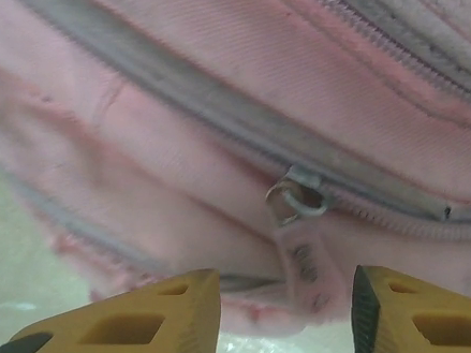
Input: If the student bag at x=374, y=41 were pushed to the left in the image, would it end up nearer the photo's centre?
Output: yes
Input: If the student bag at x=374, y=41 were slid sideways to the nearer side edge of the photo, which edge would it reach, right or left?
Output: right
